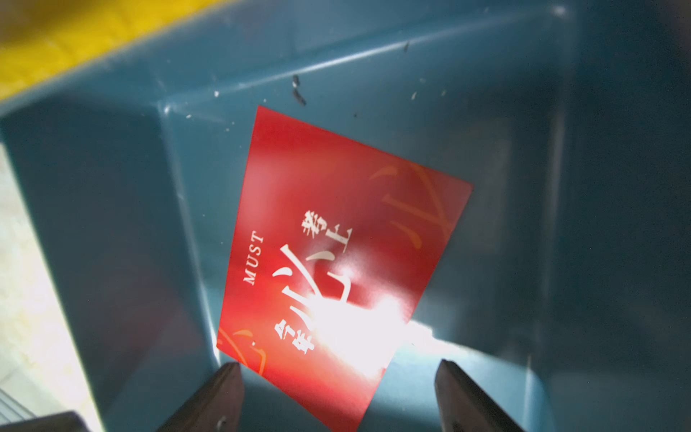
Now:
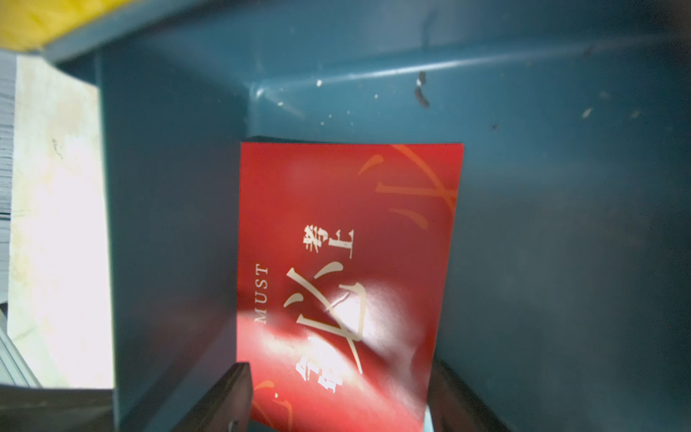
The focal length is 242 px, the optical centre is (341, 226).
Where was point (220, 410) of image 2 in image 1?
on the gripper
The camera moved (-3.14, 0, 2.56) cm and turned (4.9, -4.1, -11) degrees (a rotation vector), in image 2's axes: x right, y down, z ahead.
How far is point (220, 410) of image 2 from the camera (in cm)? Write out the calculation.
In image 1: it moves with the camera, so can't triangulate
Depth by eye ≈ 7.0 cm
